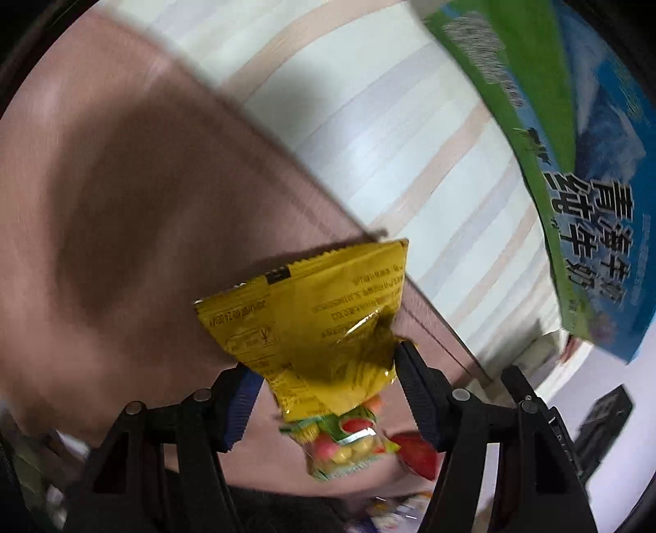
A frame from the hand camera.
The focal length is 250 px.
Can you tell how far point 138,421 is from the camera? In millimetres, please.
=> 50
